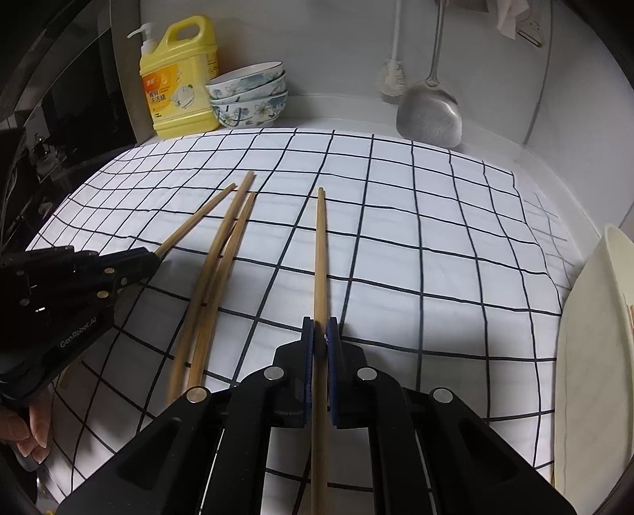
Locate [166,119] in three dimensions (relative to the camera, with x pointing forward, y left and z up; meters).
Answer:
(0.296, 0.259, 0.258)

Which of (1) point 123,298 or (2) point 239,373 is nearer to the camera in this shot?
(2) point 239,373

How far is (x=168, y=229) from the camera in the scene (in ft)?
0.599

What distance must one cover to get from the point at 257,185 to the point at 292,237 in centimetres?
8.3

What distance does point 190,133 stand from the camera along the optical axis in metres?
0.324

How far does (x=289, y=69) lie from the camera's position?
0.297 metres

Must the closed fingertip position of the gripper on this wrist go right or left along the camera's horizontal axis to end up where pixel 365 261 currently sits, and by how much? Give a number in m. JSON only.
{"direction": "right", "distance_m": 0.030}

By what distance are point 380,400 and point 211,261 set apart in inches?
5.50

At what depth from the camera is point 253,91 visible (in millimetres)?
243

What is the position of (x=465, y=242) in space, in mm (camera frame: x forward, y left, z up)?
(172, -120, 23)

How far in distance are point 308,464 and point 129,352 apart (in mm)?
126

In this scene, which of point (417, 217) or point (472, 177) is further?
point (472, 177)

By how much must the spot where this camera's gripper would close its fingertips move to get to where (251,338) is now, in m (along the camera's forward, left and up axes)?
(-0.002, 0.038, -0.001)

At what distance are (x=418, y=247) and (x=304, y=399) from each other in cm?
14.0

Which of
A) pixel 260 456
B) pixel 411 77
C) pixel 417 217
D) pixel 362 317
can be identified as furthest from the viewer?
pixel 411 77

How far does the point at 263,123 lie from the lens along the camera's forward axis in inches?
11.68

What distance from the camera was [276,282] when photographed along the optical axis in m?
0.150

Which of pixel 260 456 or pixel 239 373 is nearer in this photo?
pixel 260 456

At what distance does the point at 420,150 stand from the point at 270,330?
252mm

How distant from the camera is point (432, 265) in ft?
0.520

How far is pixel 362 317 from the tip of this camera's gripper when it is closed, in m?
0.027

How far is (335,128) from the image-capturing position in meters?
0.320

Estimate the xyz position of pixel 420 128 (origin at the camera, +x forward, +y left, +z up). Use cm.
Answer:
(25.7, -13.3, 18.4)

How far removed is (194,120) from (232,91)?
0.116 m

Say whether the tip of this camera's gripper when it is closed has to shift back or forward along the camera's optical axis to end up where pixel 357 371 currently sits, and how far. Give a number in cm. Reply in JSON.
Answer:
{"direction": "back", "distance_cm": 5.1}

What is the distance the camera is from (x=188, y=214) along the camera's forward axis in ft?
0.633

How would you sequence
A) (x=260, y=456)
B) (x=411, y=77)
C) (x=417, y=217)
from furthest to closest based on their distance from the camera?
1. (x=411, y=77)
2. (x=417, y=217)
3. (x=260, y=456)
